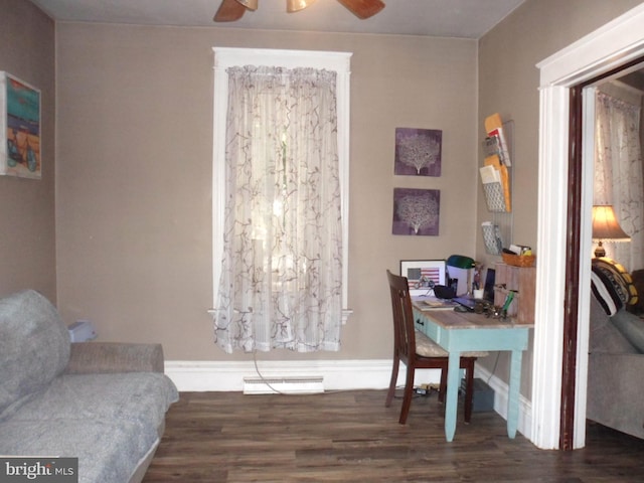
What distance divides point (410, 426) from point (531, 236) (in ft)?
4.61

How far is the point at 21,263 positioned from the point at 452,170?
3047 mm

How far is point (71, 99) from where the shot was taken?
3.54m

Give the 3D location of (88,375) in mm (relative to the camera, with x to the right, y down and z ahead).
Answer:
(-1246, 715, 2611)

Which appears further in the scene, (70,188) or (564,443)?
(70,188)

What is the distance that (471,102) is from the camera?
12.3 feet

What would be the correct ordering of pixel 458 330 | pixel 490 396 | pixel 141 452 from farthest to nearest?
1. pixel 490 396
2. pixel 458 330
3. pixel 141 452

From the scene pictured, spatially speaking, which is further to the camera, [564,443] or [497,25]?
[497,25]

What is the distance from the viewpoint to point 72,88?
3533 mm

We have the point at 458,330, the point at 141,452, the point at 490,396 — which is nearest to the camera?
the point at 141,452

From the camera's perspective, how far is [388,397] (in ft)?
11.1

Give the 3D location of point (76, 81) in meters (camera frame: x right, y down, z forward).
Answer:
(-1.77, -1.16, 3.53)

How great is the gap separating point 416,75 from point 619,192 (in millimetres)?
2009

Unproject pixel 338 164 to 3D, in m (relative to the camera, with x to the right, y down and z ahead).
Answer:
(0.12, -0.56, 3.59)

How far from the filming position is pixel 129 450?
6.48 ft

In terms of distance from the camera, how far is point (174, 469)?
2.56 metres

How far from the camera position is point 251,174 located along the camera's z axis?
3506 mm

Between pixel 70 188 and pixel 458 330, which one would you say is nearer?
pixel 458 330

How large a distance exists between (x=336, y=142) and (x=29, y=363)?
7.68 feet

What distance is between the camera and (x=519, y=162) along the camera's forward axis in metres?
3.15

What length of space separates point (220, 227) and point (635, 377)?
9.23ft

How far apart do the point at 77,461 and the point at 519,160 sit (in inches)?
113

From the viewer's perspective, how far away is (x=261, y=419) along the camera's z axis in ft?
10.5
